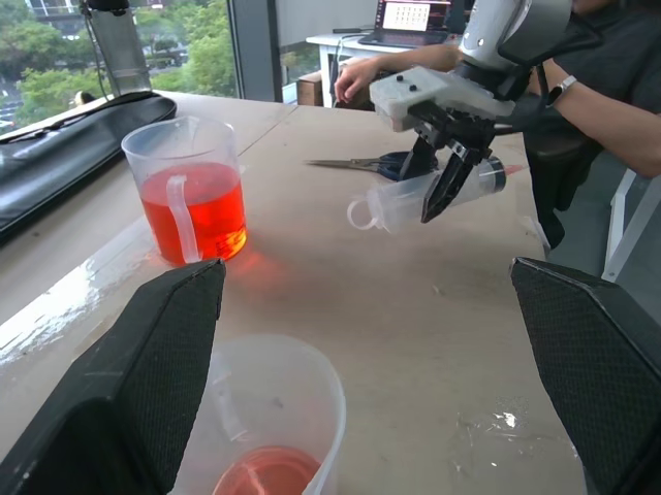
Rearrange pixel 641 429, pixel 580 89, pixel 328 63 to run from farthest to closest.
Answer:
pixel 328 63 > pixel 580 89 > pixel 641 429

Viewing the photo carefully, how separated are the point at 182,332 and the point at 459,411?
0.683 feet

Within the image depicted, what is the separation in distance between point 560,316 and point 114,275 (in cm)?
34.1

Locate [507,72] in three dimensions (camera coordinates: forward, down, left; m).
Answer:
(0.305, -0.134, -0.131)

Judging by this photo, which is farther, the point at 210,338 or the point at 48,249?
the point at 48,249

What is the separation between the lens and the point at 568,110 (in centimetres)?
67.9

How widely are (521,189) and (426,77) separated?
215 millimetres

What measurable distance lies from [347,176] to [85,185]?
0.296m

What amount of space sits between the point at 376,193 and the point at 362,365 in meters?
0.152

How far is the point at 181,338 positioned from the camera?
0.241 feet

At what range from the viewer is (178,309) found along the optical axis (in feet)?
0.242

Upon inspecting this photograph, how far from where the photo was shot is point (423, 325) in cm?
29.3

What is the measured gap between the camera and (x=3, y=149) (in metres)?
0.456

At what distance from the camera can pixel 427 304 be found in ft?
1.020

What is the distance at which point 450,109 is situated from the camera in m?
0.298

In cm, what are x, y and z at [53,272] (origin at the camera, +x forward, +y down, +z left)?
(33.8, 1.8, 23.4)

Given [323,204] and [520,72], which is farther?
[323,204]

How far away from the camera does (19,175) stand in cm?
42.1

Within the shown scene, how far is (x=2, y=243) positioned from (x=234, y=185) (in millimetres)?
230

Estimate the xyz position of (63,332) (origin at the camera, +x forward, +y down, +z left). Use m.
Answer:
(0.285, 0.058, 0.191)

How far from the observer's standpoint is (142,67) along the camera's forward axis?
0.659 meters

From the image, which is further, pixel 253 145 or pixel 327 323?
pixel 253 145

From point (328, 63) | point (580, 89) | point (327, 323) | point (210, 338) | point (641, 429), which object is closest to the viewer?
point (641, 429)
